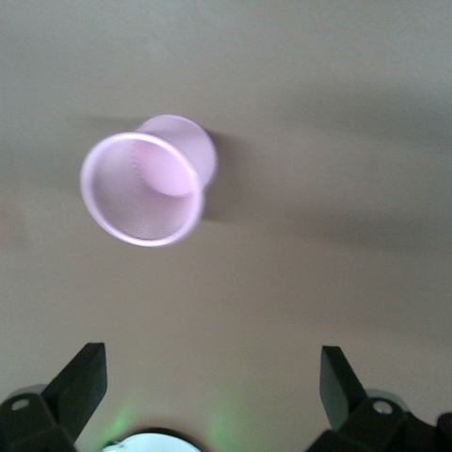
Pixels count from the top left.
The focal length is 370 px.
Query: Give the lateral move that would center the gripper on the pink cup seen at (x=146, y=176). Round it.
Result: Left: 3in.
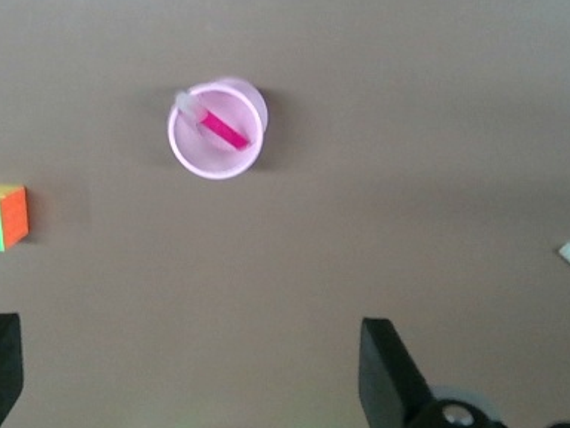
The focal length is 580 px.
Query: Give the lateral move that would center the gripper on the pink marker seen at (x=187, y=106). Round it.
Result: Left: 1in.
